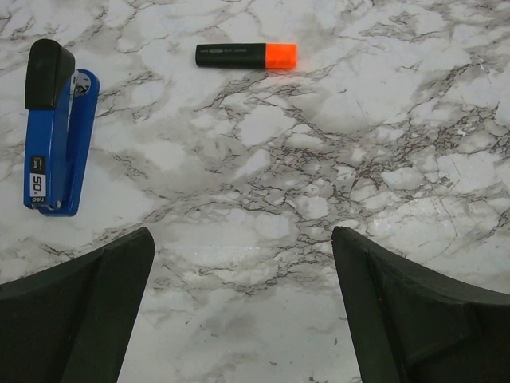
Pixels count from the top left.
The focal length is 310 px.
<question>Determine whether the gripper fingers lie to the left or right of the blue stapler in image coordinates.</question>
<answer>right</answer>
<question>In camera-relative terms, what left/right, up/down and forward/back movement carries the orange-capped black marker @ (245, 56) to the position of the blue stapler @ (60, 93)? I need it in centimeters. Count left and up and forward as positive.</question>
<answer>[15.8, -5.4, -5.1]</answer>
